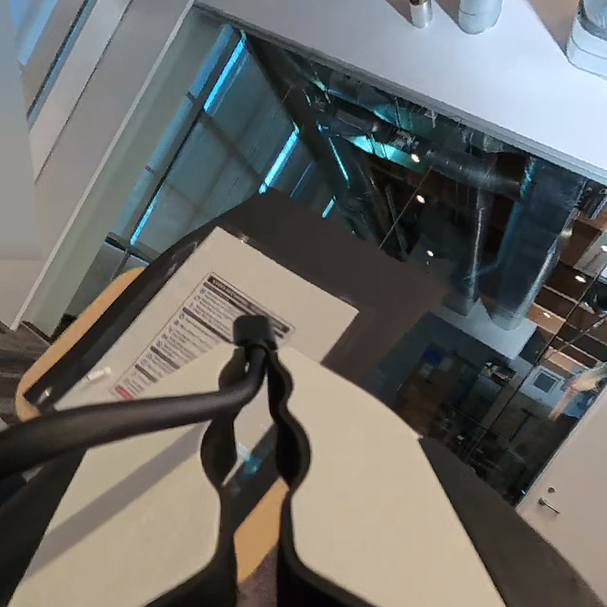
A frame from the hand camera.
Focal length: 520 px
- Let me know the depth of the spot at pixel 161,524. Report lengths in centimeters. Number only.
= 7.2
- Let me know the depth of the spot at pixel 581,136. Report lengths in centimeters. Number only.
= 273.8
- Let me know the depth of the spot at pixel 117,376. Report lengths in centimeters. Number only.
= 55.3
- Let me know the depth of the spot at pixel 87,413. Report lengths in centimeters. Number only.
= 6.3
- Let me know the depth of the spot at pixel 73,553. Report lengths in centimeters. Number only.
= 6.6
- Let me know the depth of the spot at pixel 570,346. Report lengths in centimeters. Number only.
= 381.4
